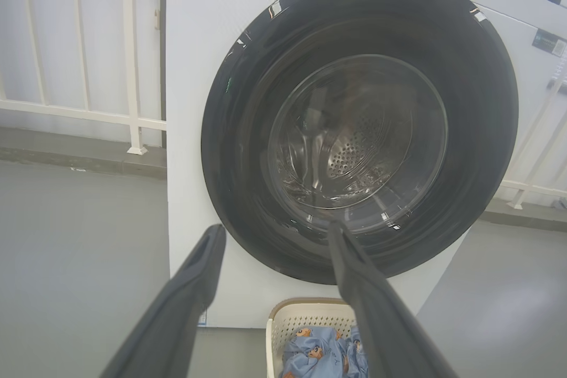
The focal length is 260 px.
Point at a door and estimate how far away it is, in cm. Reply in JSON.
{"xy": [241, 131], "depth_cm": 35.8}
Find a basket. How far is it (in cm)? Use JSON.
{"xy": [284, 315], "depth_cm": 53.1}
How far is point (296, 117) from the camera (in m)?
0.397
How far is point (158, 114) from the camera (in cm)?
107.0
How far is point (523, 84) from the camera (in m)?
0.387
